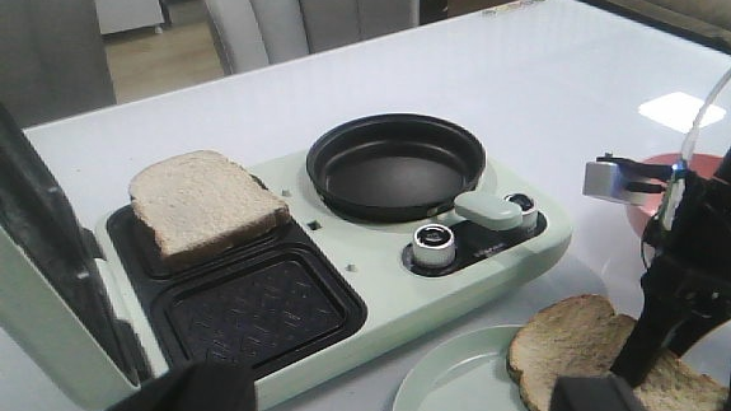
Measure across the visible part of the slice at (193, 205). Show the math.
Physical span ≈ 9.9 cm
Edge pixels: (148, 226), (253, 178)
Span in pixels = sqrt((253 - 148)^2 + (226 - 178)^2) = 115 px
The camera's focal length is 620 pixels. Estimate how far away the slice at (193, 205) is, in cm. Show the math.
Depth = focal length * physical span / span in pixels = 620 * 9.9 / 115 = 53.4 cm
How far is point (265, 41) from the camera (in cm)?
132.4
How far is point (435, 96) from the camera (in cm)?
84.6
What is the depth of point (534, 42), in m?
0.977
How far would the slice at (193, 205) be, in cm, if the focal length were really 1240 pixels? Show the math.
Depth = focal length * physical span / span in pixels = 1240 * 9.9 / 115 = 106.7 cm
